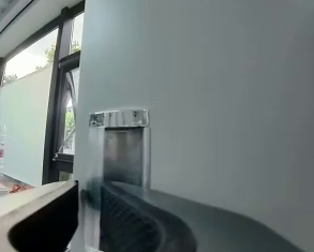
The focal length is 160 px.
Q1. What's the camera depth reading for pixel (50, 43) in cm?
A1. 129.8

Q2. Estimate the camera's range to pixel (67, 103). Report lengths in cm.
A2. 117.5

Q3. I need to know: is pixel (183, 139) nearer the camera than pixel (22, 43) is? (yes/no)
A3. Yes.

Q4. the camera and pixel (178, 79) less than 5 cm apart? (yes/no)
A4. No.

